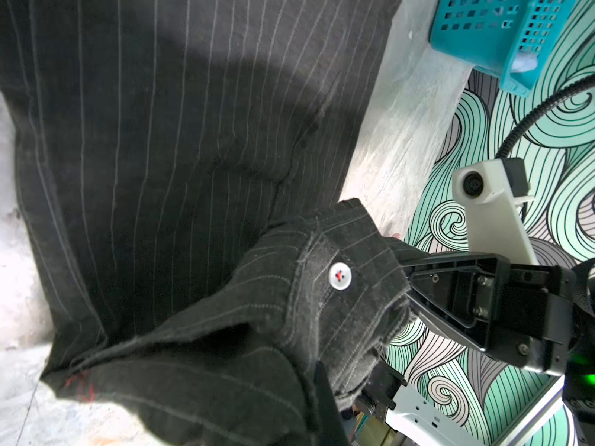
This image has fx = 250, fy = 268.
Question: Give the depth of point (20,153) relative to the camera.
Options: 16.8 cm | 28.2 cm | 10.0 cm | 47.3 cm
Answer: 10.0 cm

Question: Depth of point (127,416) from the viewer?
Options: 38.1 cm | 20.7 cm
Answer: 20.7 cm

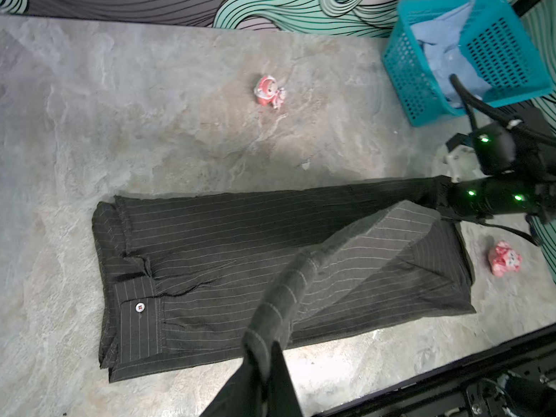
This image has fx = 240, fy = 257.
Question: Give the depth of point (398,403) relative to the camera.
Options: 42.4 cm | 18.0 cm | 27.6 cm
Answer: 42.4 cm

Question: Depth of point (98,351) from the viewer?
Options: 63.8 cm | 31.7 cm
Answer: 31.7 cm

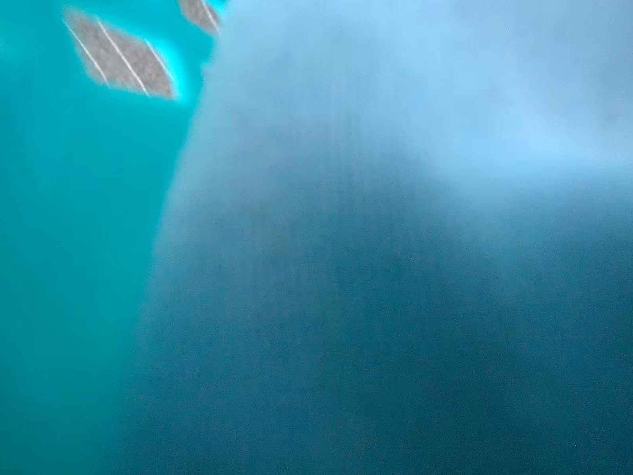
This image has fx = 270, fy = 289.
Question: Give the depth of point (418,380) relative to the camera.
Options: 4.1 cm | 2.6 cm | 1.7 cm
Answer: 4.1 cm

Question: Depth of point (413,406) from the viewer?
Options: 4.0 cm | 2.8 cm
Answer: 4.0 cm

